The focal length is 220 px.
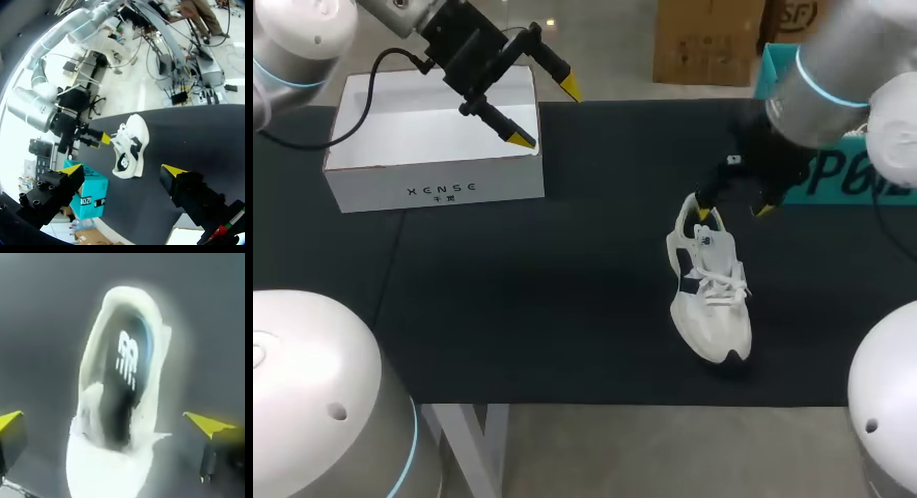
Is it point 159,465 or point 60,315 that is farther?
point 60,315

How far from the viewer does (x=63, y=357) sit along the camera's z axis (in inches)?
11.98

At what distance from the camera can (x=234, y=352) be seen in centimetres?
27.5

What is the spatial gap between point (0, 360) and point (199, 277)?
338mm

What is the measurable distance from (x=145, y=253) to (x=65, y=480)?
366 mm

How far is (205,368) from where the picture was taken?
0.280m

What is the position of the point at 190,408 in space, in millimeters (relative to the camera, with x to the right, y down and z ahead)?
(90, 46, 280)

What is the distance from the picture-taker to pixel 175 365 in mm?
285

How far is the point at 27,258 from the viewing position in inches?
12.67

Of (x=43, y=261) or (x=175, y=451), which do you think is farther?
(x=43, y=261)

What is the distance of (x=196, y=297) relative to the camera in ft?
0.932

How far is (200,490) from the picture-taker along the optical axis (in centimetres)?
27.3

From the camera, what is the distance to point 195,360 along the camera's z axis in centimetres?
28.2

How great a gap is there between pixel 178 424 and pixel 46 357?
8.19 inches

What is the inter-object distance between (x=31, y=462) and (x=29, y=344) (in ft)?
0.612

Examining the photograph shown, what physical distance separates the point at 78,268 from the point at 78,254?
0.093 ft

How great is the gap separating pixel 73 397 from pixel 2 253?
0.313 meters

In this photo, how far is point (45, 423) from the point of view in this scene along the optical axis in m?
0.303

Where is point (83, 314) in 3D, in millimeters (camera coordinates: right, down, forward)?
(-57, -88, 303)

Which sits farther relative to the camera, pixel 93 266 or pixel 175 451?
pixel 93 266

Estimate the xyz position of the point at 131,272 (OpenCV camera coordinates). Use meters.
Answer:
(0.015, -0.151, 0.297)
